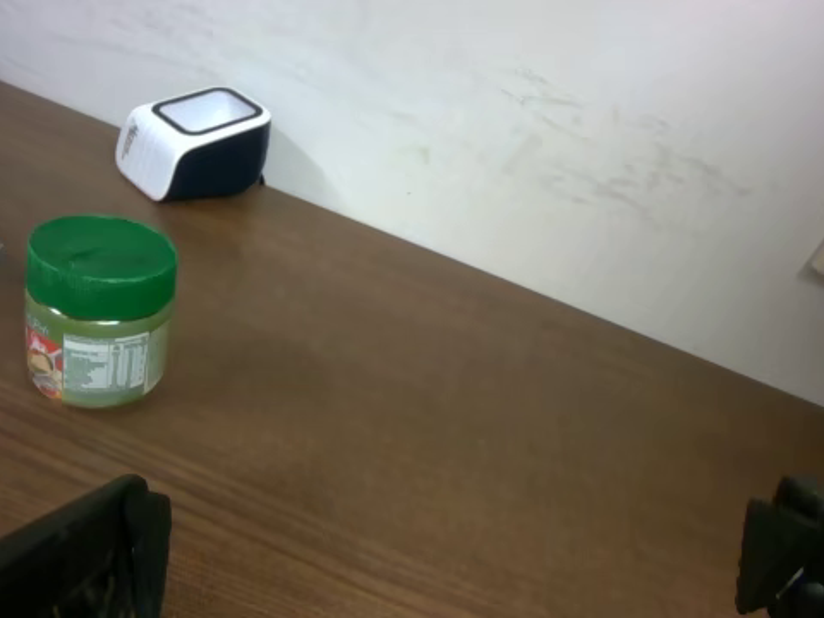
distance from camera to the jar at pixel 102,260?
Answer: 10.5 in
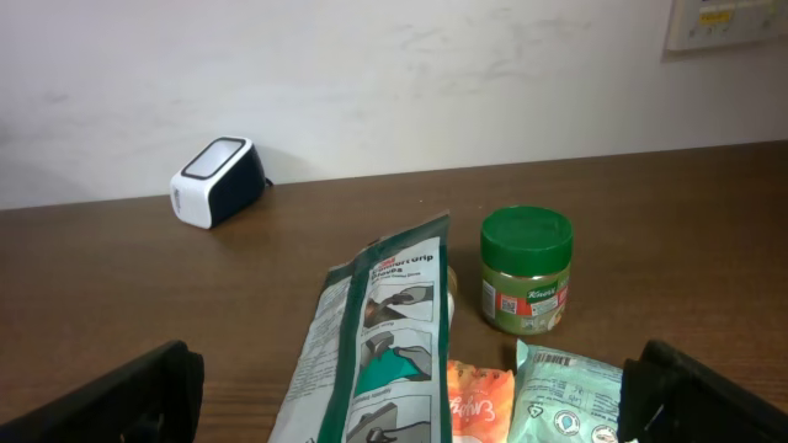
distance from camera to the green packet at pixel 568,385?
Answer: 9.1 in
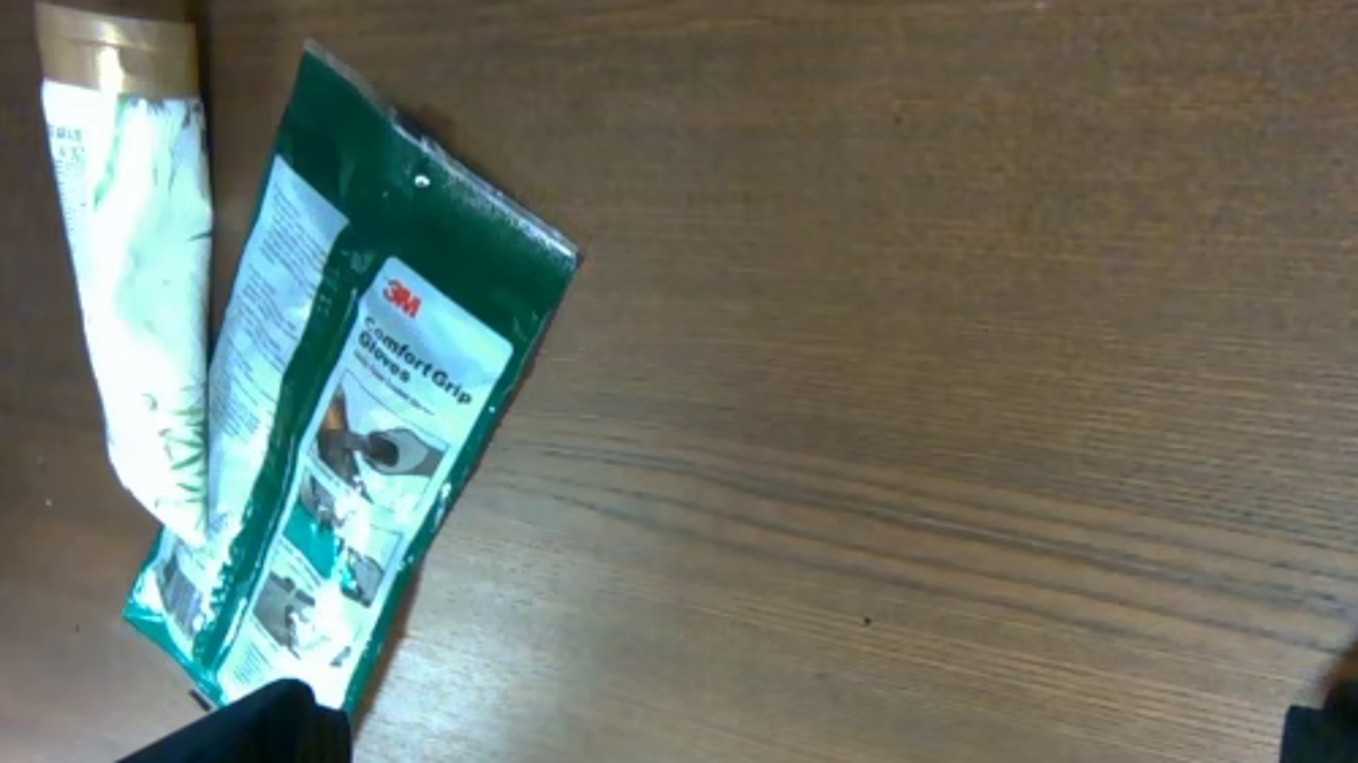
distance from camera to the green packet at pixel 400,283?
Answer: 12.6 in
